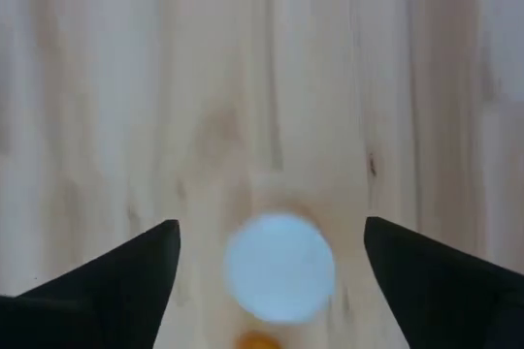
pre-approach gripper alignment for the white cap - Right 14 millimeters, then down 65 millimeters.
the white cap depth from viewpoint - 198 millimeters.
